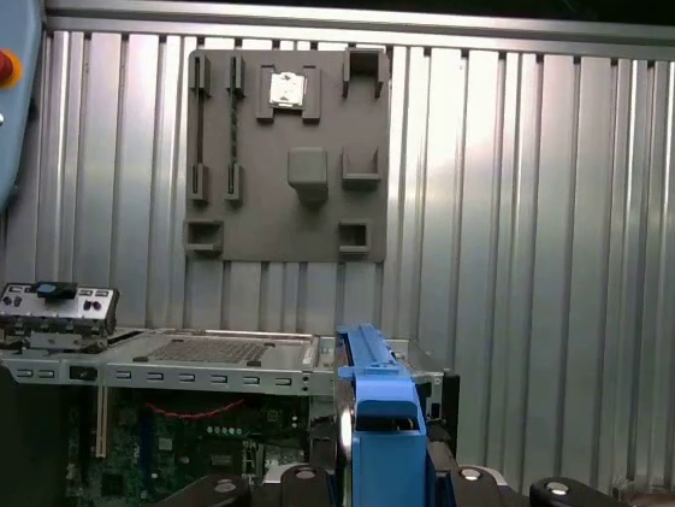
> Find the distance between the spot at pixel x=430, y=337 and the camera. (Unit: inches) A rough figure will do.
About 19 in
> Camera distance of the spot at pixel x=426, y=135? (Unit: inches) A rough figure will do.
About 20 in
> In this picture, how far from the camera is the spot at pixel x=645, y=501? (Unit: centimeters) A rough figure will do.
About 48 cm
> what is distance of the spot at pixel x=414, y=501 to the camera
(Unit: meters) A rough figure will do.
About 0.13 m
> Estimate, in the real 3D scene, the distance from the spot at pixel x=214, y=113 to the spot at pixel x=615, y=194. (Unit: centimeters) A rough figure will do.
About 43 cm
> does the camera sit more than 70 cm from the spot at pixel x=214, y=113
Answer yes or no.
No
